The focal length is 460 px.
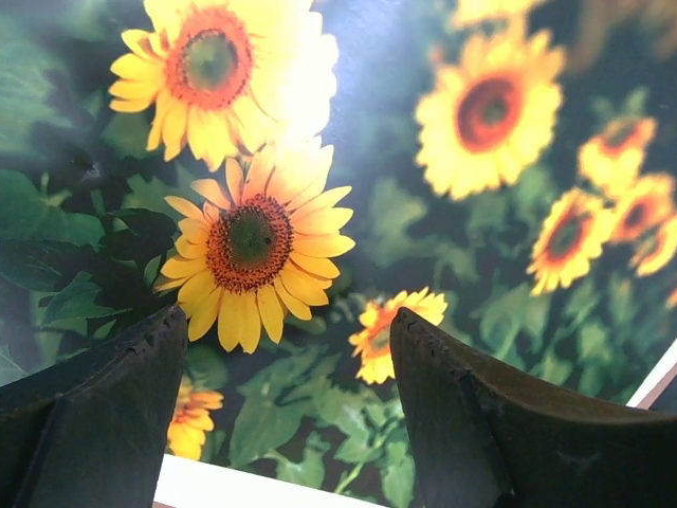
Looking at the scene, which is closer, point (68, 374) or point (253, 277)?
point (68, 374)

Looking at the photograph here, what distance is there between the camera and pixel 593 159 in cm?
19.6

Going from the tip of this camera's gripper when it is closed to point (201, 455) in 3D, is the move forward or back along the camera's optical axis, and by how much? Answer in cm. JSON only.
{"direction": "forward", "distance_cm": 1.9}

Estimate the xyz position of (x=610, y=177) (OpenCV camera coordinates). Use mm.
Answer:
(114, -32, 203)

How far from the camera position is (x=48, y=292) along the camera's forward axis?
4.90 inches

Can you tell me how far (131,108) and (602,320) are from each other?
232mm

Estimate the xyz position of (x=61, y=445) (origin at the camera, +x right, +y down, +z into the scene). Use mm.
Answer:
(-43, 30, 66)

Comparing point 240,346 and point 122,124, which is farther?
point 240,346

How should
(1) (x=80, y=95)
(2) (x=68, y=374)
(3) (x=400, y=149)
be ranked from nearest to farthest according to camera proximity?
(2) (x=68, y=374)
(1) (x=80, y=95)
(3) (x=400, y=149)

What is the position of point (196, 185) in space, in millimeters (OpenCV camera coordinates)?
(-42, -20, 132)

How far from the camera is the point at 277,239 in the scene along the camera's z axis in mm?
150

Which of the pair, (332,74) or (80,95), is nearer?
(80,95)

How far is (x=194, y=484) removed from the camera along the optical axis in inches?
6.72

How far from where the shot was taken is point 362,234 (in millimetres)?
163

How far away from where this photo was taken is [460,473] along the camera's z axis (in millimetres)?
90

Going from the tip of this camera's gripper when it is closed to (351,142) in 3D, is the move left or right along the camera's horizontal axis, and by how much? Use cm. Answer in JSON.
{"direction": "right", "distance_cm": 2.1}

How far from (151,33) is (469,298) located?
0.151m

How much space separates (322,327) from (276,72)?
0.089 m

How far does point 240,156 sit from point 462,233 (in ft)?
0.301

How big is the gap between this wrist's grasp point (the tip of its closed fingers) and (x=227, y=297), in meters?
0.020

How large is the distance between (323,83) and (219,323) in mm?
84

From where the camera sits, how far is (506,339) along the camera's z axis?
21.4 centimetres

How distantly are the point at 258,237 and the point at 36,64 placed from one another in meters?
0.076

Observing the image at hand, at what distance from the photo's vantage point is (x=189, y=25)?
0.117 metres

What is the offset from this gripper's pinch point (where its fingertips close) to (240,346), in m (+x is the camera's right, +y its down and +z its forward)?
(-0.017, 0.013, 0.010)

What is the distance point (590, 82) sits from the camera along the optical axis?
0.592ft

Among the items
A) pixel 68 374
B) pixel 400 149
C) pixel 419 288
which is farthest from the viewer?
pixel 419 288
